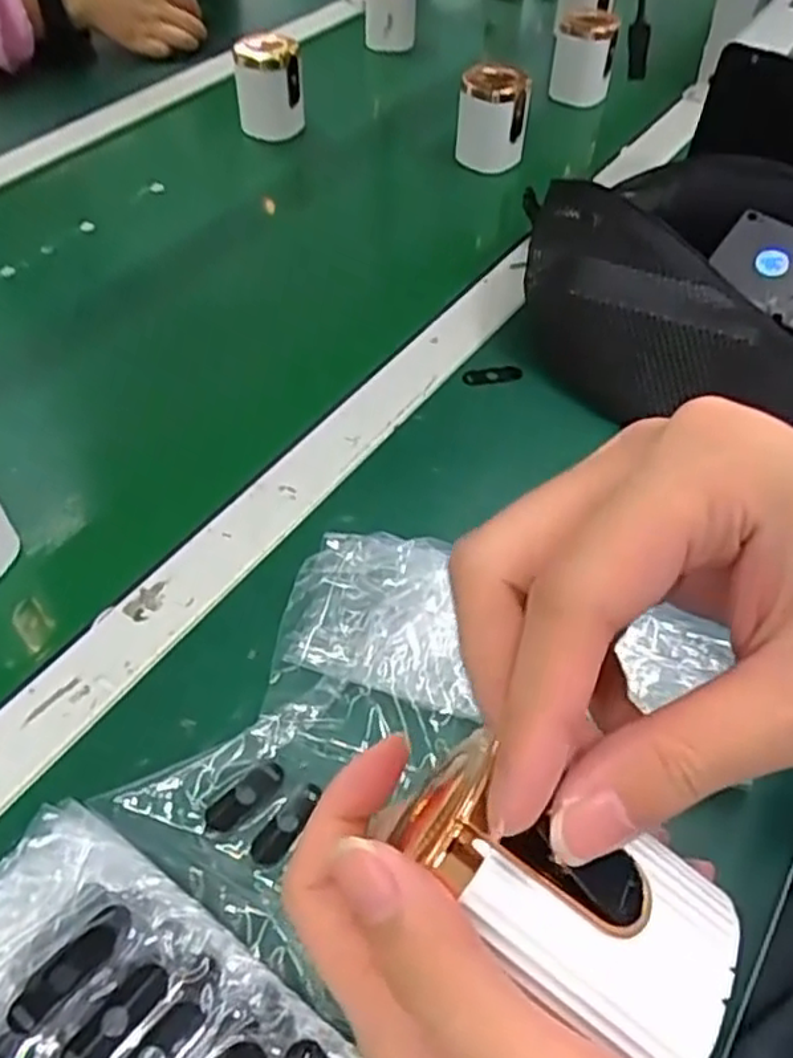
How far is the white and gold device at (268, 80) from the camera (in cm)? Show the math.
Edges: (264, 32), (275, 143)
Actual size ≈ 10.5 cm
Size in the image = √((275 − 264)² + (143 − 32)²) = 112 px
Focal length ≈ 800 px
Distance from the camera = focal length × actual size ÷ size in the image = 800 × 10.5 ÷ 112 = 75.0 cm
